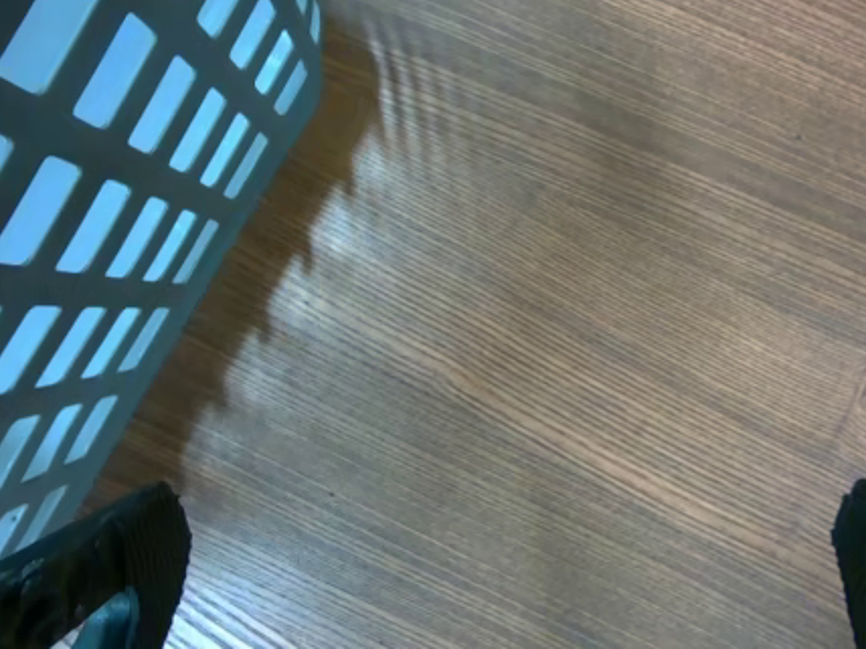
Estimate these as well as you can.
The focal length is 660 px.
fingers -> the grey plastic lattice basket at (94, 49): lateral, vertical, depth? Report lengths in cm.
Left by 8.9 centimetres / up by 5.7 centimetres / forward by 7.6 centimetres.
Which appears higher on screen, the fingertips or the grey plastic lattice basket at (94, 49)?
The grey plastic lattice basket at (94, 49).
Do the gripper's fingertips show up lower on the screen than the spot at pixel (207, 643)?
No.
